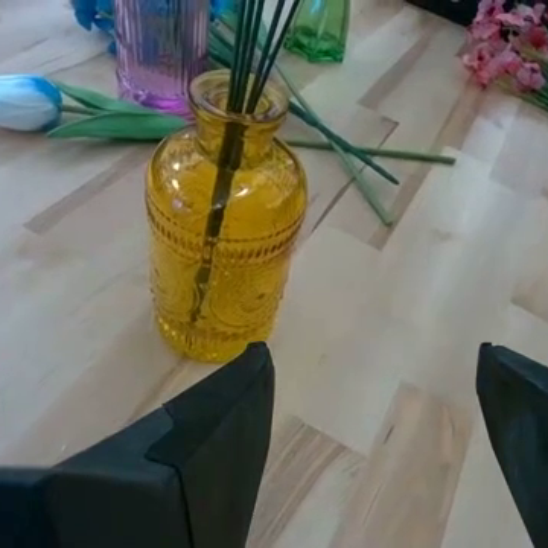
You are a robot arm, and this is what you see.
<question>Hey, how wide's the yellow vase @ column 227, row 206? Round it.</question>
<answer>Around 2 in across.</answer>
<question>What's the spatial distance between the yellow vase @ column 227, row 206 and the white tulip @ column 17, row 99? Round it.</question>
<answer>My estimate is 8 in.</answer>
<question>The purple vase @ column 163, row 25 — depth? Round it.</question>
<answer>It's roughly 12 in from the lens.</answer>
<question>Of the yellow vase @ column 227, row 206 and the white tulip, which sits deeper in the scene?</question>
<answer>The white tulip is further away.</answer>
